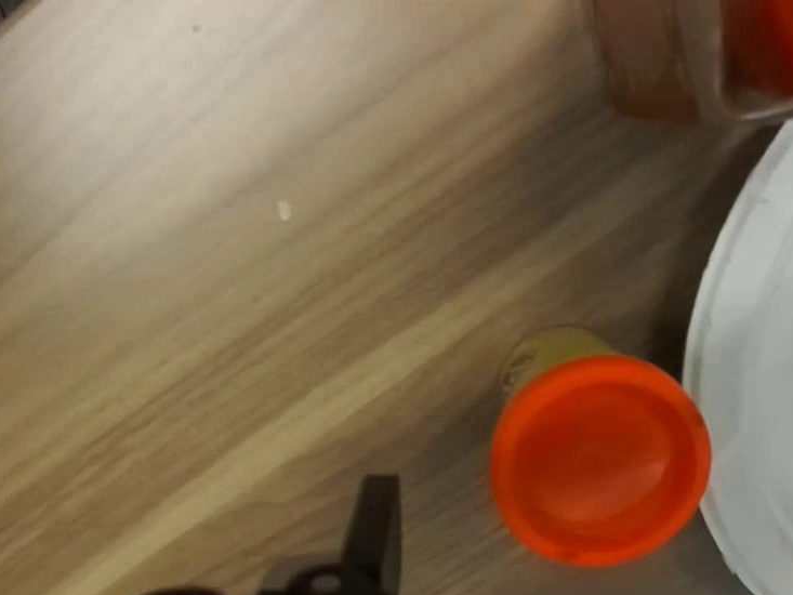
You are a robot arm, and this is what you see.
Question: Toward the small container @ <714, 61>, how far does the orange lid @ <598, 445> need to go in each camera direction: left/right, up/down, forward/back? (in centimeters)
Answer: 0.8 centimetres to the right, then 6.4 centimetres up, then 5.8 centimetres back.

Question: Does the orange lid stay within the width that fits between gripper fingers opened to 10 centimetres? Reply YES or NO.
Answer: YES.

